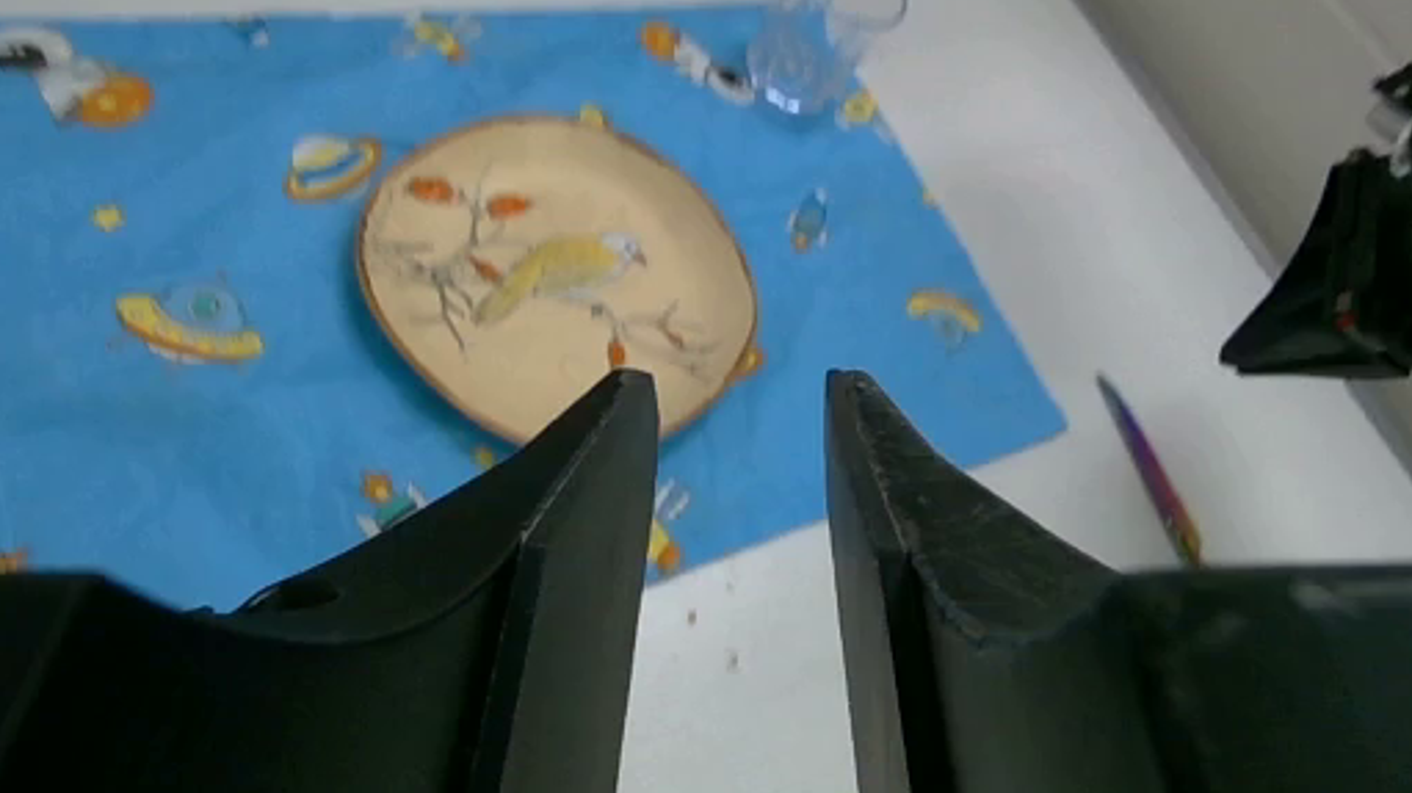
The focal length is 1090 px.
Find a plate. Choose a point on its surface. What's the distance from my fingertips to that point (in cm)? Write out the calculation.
Where the fingertips would meet: at (733, 388), depth ≈ 14.9 cm
Plate: at (537, 252), depth ≈ 55.3 cm
Forward = object depth − fingertip depth = 55.3 − 14.9 = 40.4 cm
Right of the fingertips ≈ -11.6 cm
Down from the fingertips ≈ -2.5 cm
Total distance = √(forward² + right² + down²) = √(40.4² + (-11.6)² + (-2.5)²) = 42.1 cm
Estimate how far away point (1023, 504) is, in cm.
60.5
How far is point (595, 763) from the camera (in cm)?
10.8
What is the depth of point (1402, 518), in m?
0.744
